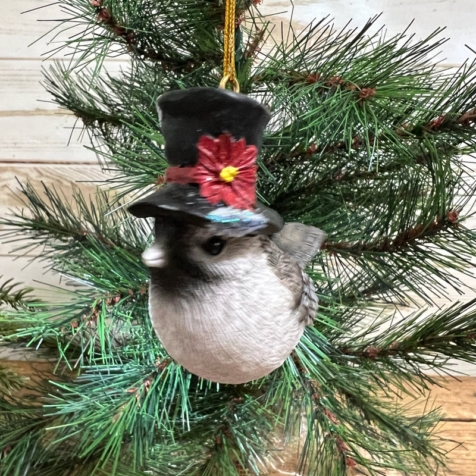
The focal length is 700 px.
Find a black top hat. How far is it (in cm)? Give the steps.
Position in the image: (212, 161)
Edge pixels: (201, 87), (224, 232)
Size in pixels = sqrt((224 - 201)^2 + (232 - 87)^2) = 147 px
Actual size: about 4.3 cm
Depth = focal length * actual size / size in pixels = 700 * 4.3 / 147 = 20.5 cm
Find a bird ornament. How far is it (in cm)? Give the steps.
Position in the image: (224, 244)
Edge pixels: (200, 87), (243, 382)
Size in pixels = sqrt((243 - 200)^2 + (382 - 87)^2) = 298 px
Actual size: about 8.8 cm
Depth = focal length * actual size / size in pixels = 700 * 8.8 / 298 = 20.7 cm
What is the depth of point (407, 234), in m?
0.27
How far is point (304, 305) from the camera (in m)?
0.23
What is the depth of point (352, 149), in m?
0.27
